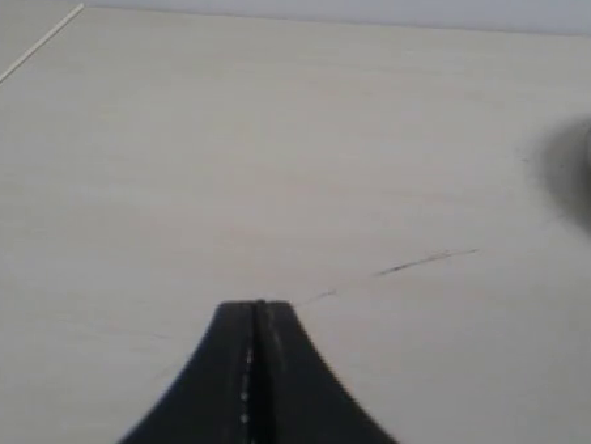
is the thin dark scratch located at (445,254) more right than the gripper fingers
Yep
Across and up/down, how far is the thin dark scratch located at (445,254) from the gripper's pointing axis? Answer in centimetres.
Right by 11.4 cm; down by 10.9 cm.
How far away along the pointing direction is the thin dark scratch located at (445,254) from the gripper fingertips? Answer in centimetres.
Approximately 24.7 cm.
